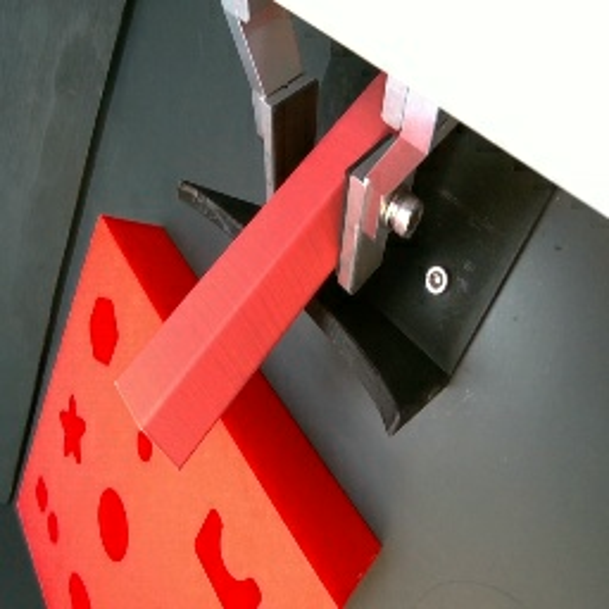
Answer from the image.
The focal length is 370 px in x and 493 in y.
[request] depth check: the spot at pixel <324, 167> vs the spot at pixel <208, 567>, which is farther
[reply] The spot at pixel <208, 567>
[request] depth check: the spot at pixel <324, 253> vs the spot at pixel <336, 429>, which is farther
[reply] The spot at pixel <336, 429>
[request] depth check: the spot at pixel <186, 476> vs the spot at pixel <346, 215>, which is farther
[reply] The spot at pixel <186, 476>
[request] Could you work out the distance between the spot at pixel <336, 429> and the spot at pixel <186, 476>?
[reply] About 3 inches
[request] How far is the spot at pixel <227, 355> from me, looking through this camera?
[reply] About 5 inches
[request] What's the straight distance from the spot at pixel <346, 215> over to the spot at pixel <208, 567>?
[reply] About 6 inches
[request] Determine the distance from the spot at pixel <324, 253> to the spot at pixel <227, 355>.
[reply] About 2 inches
